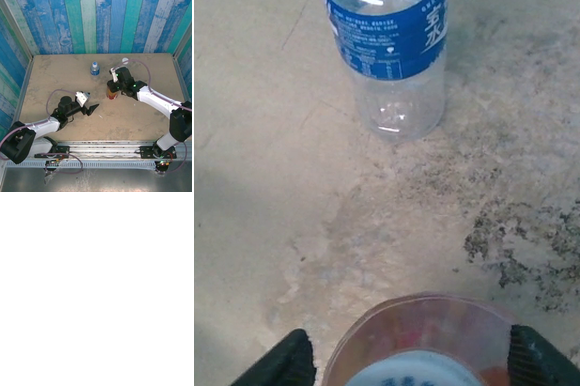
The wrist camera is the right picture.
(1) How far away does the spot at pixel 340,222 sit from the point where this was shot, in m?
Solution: 0.283 metres.
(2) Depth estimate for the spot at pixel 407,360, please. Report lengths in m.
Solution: 0.085 metres.
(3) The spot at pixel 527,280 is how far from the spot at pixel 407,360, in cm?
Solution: 18.6 centimetres.
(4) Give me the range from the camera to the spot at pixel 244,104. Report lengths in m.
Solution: 0.334 metres.
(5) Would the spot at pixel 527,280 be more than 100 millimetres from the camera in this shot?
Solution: Yes.
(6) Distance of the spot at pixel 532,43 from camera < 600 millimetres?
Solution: Yes.
